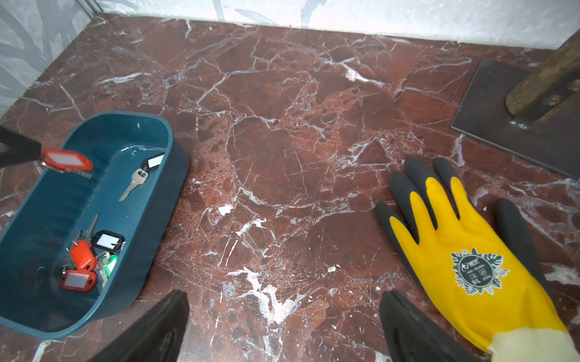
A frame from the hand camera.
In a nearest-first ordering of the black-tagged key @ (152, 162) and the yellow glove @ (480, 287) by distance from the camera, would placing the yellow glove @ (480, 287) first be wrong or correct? correct
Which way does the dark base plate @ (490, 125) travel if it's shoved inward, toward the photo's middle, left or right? left
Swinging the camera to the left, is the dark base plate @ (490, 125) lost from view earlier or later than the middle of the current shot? earlier
